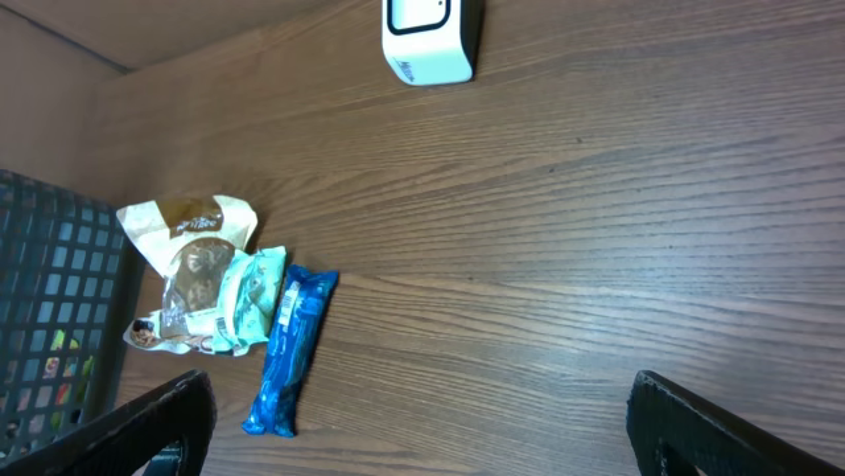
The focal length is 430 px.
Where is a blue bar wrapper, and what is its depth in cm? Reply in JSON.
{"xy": [300, 311], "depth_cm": 46.0}
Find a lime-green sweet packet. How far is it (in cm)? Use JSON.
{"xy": [225, 335], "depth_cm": 48.7}
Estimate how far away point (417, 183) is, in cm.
45.9
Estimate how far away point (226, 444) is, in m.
0.520
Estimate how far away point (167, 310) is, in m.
0.505
